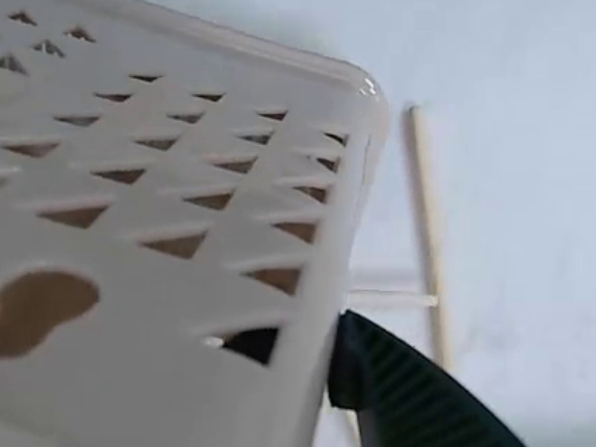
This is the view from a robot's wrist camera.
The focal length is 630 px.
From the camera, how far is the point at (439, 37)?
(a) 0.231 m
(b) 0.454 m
(a)
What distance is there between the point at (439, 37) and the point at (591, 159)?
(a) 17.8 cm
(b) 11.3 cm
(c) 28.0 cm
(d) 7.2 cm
(d)
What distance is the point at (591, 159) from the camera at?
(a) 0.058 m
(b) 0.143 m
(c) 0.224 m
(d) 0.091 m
(c)
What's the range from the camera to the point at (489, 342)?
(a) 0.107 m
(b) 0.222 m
(b)
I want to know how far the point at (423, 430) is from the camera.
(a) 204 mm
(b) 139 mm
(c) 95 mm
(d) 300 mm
(c)
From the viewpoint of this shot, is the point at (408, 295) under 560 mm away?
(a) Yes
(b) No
(a)
